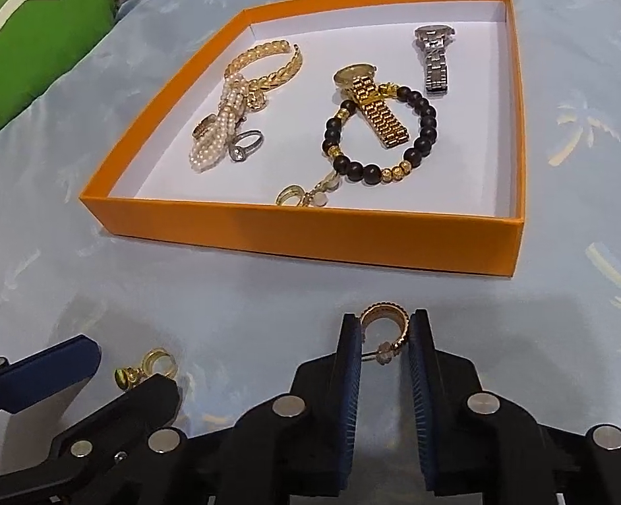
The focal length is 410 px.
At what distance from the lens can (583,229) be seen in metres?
0.128

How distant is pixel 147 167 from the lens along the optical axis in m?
0.230

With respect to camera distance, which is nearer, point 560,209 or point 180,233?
point 560,209

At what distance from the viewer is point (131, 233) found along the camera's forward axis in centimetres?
20.0

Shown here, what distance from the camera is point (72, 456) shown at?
0.288ft

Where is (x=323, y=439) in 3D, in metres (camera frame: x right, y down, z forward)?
(0.001, 0.037, 0.076)

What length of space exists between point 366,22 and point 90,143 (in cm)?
24.1

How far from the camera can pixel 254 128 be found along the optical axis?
0.744 feet

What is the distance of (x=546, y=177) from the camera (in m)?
0.147

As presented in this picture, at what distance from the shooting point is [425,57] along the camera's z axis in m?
0.221

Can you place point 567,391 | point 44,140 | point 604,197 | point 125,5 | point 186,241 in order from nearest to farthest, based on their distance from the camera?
point 567,391 < point 604,197 < point 186,241 < point 44,140 < point 125,5

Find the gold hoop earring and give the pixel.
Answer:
[384,320]

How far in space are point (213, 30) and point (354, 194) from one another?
0.278 metres

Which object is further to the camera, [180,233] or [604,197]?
[180,233]

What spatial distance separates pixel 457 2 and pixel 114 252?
0.864 ft

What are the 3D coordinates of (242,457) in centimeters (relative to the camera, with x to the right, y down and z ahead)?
(-1.4, 3.8, 6.8)

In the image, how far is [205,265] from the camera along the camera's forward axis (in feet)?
0.579

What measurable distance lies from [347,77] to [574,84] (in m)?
0.125
